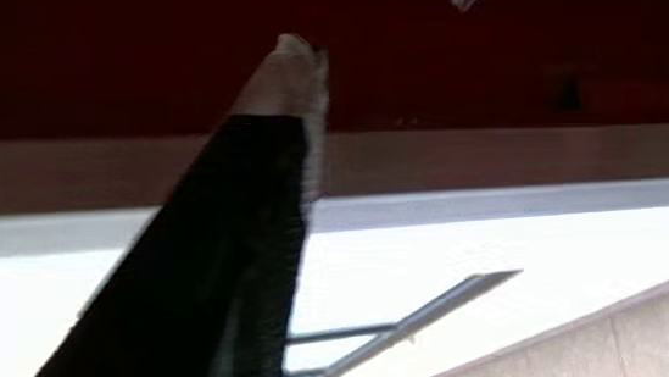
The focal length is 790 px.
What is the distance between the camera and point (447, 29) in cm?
28.8

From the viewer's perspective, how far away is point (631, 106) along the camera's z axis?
27.3cm

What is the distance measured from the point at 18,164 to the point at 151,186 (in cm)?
3.0

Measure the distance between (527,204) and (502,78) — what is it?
0.063m

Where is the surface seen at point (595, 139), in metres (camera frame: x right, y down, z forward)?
(0.083, -0.015, 0.246)

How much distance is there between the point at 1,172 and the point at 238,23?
3.73 inches

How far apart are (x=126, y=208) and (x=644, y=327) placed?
2196 millimetres

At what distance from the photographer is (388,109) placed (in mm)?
273

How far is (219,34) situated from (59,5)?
4.9 cm

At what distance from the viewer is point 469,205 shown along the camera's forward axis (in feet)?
0.773

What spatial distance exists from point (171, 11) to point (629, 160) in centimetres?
15.7

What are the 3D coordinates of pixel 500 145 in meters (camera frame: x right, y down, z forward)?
(0.050, -0.013, 0.238)

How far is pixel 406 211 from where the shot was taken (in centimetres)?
23.2

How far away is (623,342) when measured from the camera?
2.272 metres

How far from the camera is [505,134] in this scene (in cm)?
24.0

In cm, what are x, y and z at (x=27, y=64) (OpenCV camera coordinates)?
(-8.9, -3.8, 25.6)

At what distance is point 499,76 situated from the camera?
284 mm

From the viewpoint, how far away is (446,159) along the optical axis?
0.232 metres
